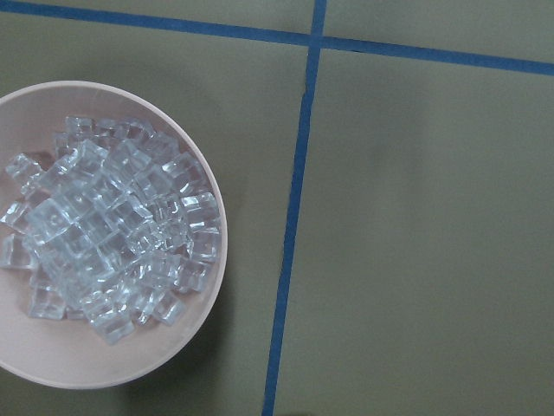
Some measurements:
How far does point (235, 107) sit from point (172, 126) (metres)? The distance is about 0.103 m.
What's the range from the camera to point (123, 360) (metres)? Somewhere near 0.294 m.
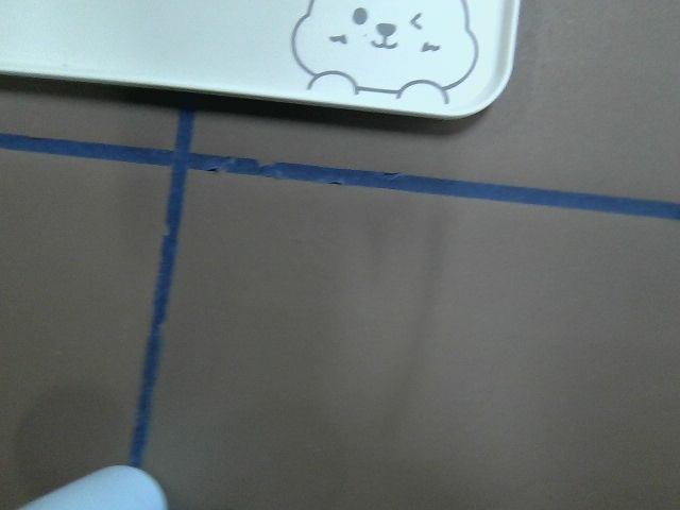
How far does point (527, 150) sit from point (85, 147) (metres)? The distance is about 0.273 m.
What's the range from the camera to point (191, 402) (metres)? Somewhere near 0.300 m.
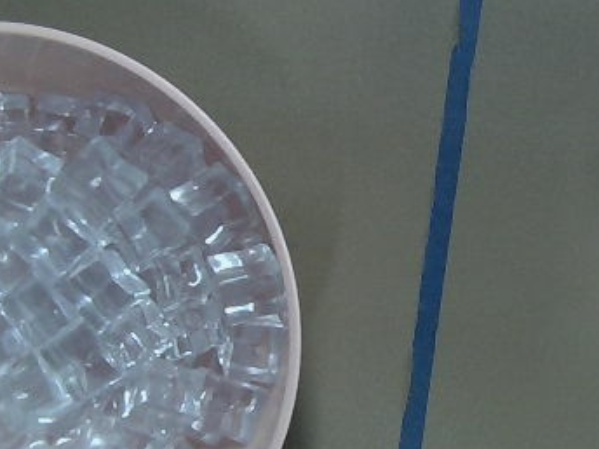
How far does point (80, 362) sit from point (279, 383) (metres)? The distance is about 0.076 m.
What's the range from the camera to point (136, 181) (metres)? Somewhere near 0.307 m.
